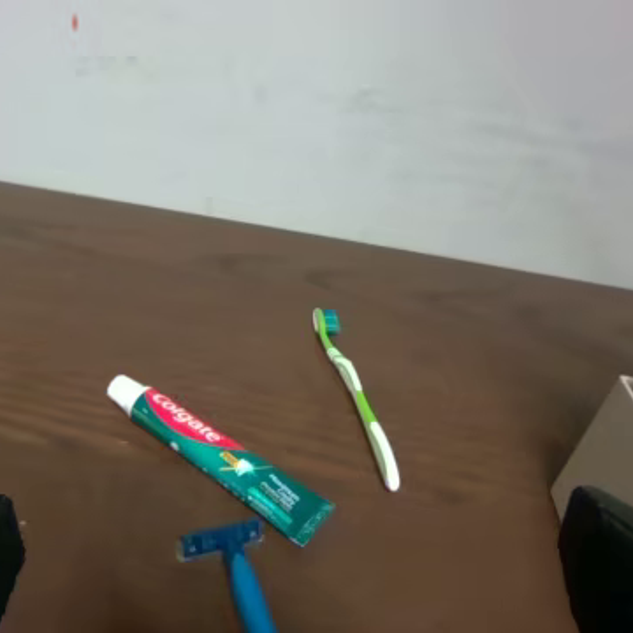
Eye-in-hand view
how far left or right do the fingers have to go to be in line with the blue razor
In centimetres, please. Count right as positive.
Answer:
-2.4
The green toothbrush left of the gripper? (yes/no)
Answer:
no
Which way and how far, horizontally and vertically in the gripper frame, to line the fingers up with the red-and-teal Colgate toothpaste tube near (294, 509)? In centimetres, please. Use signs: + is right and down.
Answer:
(0.9, 14.5)
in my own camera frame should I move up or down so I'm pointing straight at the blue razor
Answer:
down
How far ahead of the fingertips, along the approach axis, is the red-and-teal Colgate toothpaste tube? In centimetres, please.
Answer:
14.9
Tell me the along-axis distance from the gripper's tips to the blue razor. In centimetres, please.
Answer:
13.3
